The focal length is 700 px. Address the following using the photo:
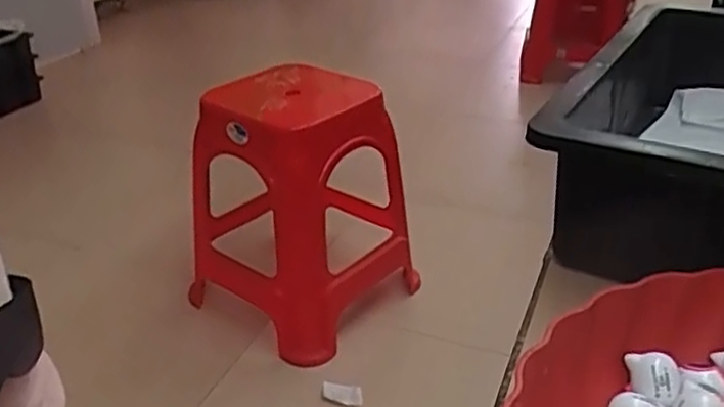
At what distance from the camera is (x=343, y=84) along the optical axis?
4.465 ft

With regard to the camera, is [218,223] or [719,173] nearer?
[719,173]

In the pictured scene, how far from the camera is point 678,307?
0.329m

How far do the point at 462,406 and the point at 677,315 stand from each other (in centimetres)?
108.4

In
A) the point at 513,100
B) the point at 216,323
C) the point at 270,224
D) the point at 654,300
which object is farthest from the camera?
the point at 513,100

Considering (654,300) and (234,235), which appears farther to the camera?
(234,235)

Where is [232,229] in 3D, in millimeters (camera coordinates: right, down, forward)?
(-268, 54, 1457)

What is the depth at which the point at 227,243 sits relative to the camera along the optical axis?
1457 millimetres

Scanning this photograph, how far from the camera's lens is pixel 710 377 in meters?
0.308

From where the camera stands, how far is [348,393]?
132.8 centimetres

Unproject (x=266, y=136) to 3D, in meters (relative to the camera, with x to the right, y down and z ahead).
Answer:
(-0.168, -0.118, 1.240)

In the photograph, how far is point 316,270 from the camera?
4.529 feet

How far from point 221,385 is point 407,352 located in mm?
404

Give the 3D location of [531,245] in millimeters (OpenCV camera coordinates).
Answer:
(382, 96, 1588)

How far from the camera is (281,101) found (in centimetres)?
135.6

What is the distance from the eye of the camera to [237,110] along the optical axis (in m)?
1.306

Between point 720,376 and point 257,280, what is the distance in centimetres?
116.5

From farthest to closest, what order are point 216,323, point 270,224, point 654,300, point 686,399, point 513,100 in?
point 513,100, point 216,323, point 270,224, point 654,300, point 686,399

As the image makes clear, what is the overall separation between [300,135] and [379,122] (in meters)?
0.228

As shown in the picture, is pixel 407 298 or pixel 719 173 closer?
pixel 719 173

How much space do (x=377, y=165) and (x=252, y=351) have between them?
1.555ft

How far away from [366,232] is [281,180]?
0.509m

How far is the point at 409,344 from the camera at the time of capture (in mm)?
1513
